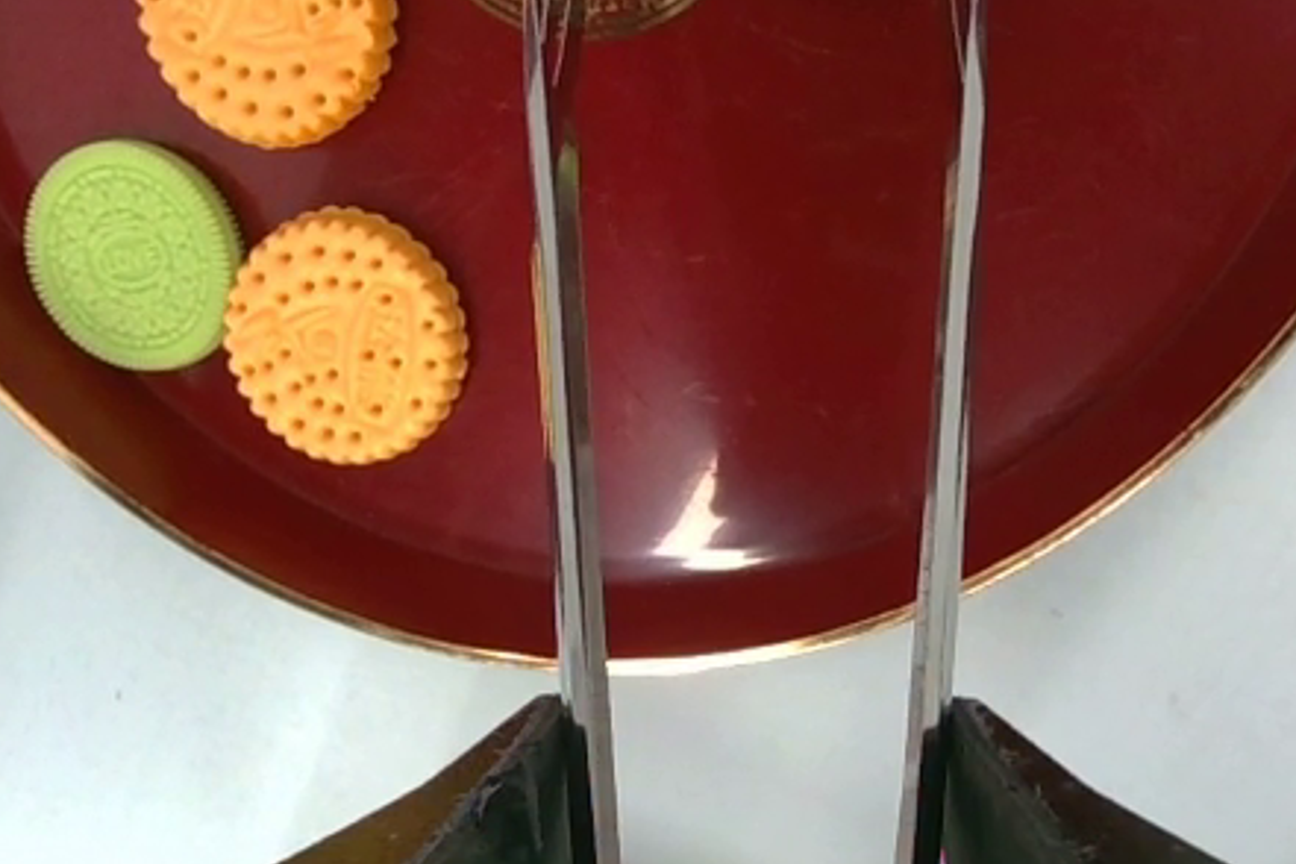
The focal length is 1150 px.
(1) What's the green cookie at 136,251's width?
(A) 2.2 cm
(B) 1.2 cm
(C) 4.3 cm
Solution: C
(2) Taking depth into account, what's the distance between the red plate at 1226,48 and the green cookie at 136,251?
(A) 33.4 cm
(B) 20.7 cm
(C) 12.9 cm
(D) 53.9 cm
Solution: B
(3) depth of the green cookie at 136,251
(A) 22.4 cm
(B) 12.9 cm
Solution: A
